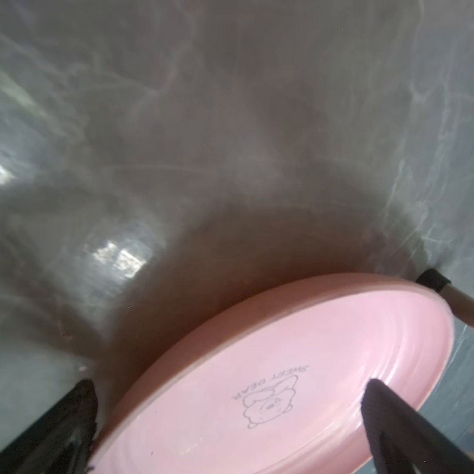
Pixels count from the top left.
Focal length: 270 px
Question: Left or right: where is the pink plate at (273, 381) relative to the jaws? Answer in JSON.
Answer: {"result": "right"}

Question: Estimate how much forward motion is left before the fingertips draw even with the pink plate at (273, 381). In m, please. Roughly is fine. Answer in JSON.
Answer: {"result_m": 0.04}

